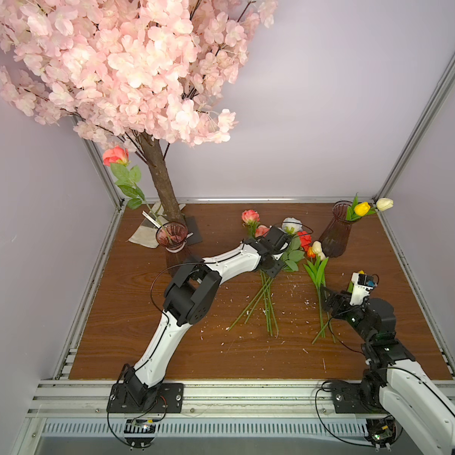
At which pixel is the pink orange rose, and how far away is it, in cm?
(127, 177), 78.7 cm
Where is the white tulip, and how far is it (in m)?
(383, 204), 0.822 m
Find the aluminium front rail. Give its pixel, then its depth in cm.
(291, 399), 76.0 cm
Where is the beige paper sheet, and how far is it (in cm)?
(143, 235), 112.8 cm
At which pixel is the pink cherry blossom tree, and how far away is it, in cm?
(148, 95), 52.5 cm
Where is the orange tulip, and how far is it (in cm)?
(310, 251), 101.7 cm
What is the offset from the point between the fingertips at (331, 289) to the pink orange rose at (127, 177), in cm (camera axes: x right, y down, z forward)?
-60.9, -33.6, -7.1
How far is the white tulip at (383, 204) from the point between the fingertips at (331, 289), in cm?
30.2
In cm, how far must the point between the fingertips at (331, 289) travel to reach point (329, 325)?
11.8
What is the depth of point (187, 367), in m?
0.81
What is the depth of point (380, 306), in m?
0.66
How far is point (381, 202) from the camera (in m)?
0.82
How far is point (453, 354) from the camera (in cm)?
85.8
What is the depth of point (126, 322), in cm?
89.3
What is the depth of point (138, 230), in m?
1.14
